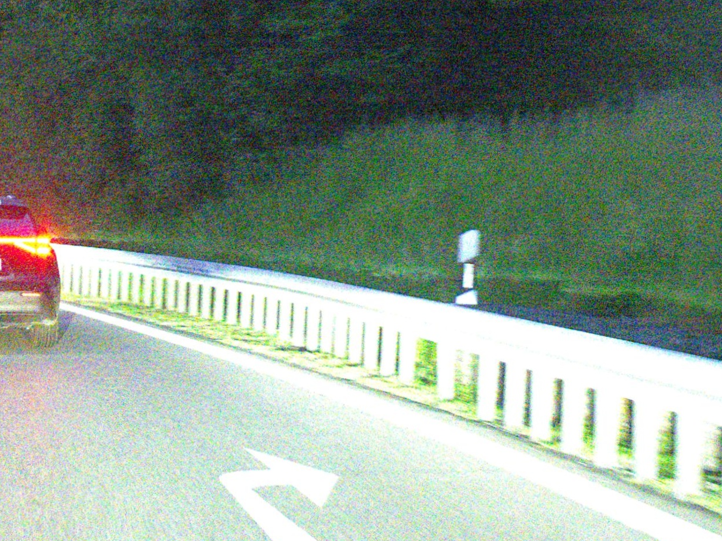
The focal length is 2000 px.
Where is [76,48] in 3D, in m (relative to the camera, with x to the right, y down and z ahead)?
(-6.21, -4.83, 43.54)

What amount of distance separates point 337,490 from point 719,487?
208 cm

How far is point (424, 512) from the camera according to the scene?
10.0 meters

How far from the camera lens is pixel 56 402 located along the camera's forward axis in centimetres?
1555

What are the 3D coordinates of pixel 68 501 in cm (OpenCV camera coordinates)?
(-153, 120, 1041)

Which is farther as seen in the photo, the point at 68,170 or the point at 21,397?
the point at 68,170

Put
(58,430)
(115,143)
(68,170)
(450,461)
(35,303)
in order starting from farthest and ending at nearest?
(68,170) > (115,143) > (35,303) > (58,430) > (450,461)

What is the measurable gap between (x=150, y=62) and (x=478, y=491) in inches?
1041

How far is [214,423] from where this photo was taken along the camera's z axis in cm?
1409

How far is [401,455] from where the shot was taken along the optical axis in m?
12.4

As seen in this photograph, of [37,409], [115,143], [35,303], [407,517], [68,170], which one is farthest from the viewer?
[68,170]

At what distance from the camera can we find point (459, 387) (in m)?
15.5

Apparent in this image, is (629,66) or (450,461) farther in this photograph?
(629,66)

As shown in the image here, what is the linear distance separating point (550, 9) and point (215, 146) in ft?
21.0

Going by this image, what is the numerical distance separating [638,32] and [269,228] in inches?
295

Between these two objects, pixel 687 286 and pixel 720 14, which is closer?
pixel 687 286

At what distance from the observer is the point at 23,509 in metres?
10.2

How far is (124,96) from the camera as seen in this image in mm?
40968

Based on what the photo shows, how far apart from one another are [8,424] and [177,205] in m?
26.0

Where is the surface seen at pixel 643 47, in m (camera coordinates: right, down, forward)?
(4.95, -3.89, 35.23)

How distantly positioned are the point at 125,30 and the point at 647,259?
21102 mm

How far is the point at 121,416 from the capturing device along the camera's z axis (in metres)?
14.7

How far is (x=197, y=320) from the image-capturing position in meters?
25.5
